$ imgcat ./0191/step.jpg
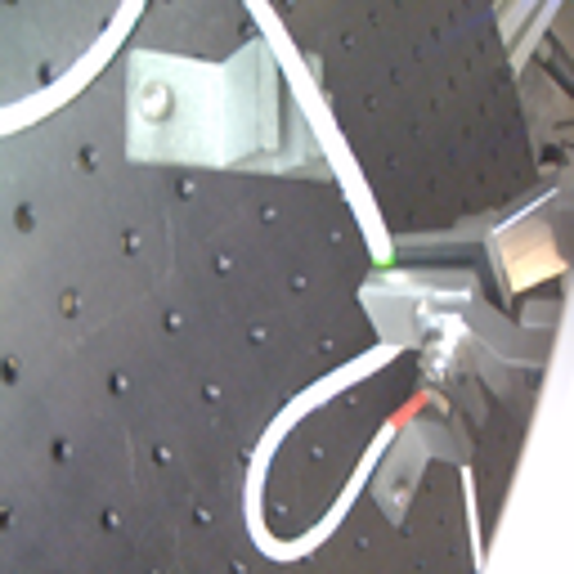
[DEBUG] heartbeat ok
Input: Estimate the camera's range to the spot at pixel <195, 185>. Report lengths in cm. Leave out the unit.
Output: 16.1
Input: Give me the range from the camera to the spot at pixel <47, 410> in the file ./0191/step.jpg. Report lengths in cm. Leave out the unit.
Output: 13.1
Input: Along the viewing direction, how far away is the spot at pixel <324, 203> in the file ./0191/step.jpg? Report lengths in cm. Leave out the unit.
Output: 19.7
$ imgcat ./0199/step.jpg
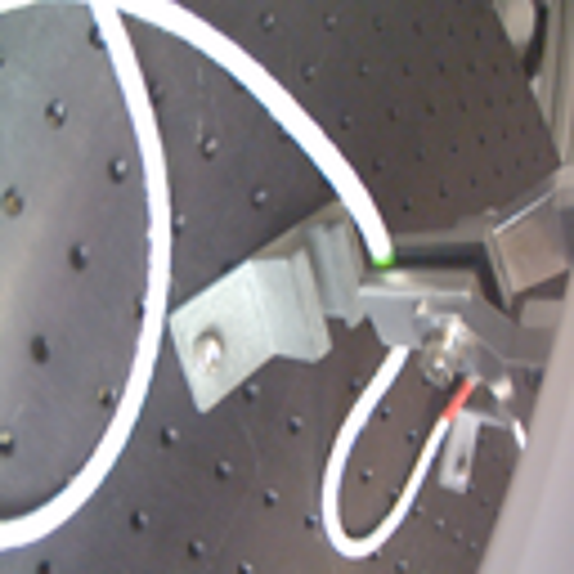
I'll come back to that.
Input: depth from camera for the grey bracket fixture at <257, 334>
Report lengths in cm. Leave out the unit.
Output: 17.3
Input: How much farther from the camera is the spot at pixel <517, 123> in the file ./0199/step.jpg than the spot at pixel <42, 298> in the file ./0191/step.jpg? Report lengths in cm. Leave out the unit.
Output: 17.8
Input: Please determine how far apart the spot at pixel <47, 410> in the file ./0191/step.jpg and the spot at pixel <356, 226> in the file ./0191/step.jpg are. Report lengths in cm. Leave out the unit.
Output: 13.9
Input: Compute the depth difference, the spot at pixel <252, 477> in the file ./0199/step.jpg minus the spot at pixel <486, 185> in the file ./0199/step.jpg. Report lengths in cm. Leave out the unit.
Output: -10.3
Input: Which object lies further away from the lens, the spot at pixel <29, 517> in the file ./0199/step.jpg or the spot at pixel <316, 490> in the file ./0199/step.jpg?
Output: spot at pixel <316, 490> in the file ./0199/step.jpg
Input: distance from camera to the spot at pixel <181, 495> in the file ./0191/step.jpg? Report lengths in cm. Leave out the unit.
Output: 15.8
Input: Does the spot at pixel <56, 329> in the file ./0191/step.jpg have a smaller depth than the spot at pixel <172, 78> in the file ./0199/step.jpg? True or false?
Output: True
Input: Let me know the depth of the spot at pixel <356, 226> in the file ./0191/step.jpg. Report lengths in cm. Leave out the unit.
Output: 20.8
